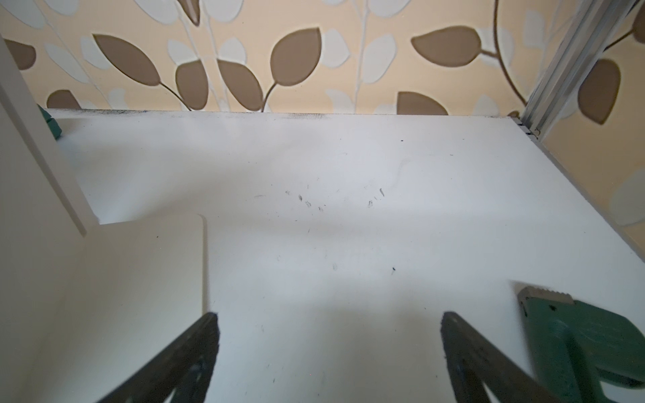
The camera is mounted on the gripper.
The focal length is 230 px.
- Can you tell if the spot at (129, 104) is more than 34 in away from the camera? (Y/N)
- N
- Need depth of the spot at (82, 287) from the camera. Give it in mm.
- 204 mm
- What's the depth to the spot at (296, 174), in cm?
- 31 cm
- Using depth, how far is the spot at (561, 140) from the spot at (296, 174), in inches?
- 16 in
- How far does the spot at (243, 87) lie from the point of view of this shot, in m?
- 0.45 m
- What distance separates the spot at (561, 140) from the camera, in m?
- 0.35 m
